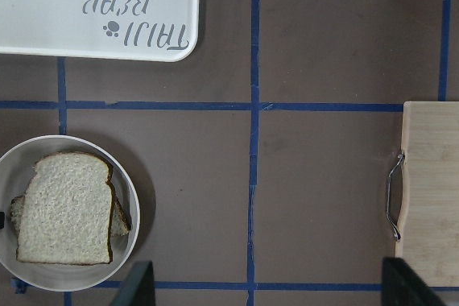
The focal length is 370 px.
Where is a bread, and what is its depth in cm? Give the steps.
Location: (68, 200)
Opposite edges: (64, 263), (70, 153)
Apparent size = sqrt((70 - 64)^2 + (263 - 153)^2) = 110 px
True size: about 13.2 cm
Distance = focal length * true size / apparent size = 370 * 13.2 / 110 = 44.4 cm
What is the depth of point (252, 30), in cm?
46.5
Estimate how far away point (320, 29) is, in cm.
46.5
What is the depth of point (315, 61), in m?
0.47
